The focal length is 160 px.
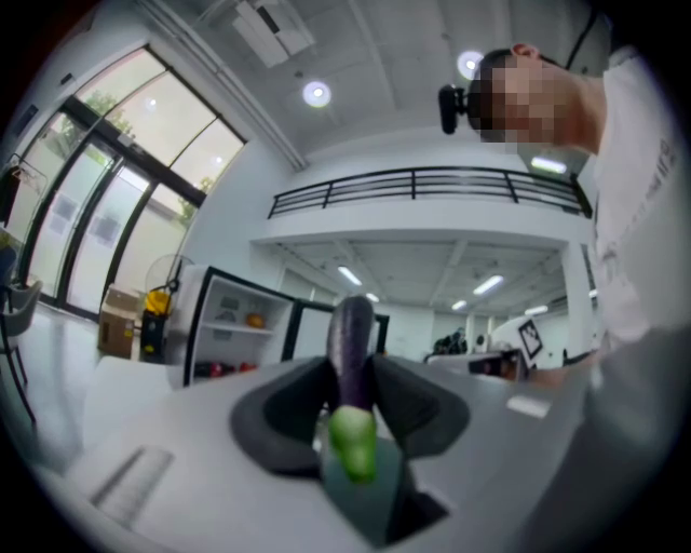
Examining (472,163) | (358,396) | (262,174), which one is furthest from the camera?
(262,174)

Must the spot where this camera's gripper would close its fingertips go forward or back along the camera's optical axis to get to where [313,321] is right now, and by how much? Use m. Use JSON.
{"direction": "forward", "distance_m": 0.577}

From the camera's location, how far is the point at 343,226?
7.389 feet

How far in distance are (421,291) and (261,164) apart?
17.976ft

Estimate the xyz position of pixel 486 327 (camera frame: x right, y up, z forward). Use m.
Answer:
(5.344, -1.953, 4.958)

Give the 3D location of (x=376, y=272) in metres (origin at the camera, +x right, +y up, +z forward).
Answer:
(0.758, 0.108, 4.137)

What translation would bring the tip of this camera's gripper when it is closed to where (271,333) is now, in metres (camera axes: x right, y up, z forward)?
(-0.349, -0.203, 0.569)

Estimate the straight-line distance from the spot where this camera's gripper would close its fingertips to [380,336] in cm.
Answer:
60.3

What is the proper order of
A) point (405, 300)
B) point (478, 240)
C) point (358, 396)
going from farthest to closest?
1. point (405, 300)
2. point (478, 240)
3. point (358, 396)

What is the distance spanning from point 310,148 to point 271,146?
1008mm

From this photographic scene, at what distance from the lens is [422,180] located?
2.183m

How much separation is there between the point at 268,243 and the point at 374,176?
8.893ft

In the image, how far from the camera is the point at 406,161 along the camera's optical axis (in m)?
2.496

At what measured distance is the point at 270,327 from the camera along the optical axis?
725mm

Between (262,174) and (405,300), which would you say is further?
(405,300)

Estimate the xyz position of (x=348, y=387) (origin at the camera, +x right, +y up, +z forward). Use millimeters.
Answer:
(1, -68, 89)

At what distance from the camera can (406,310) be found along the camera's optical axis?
6151 millimetres

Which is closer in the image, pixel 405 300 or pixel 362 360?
pixel 362 360

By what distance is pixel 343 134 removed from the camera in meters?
3.172

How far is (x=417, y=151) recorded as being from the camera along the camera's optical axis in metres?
2.496

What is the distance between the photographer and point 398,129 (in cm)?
259.8

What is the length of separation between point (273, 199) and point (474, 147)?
446.4 cm

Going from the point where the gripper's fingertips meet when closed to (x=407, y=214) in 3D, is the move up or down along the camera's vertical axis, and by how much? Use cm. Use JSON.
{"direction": "up", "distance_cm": 84.0}

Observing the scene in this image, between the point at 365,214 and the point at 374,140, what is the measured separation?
2.270m

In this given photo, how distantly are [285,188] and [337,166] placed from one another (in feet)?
4.929

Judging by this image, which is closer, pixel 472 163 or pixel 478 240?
pixel 478 240

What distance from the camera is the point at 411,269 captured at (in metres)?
3.544
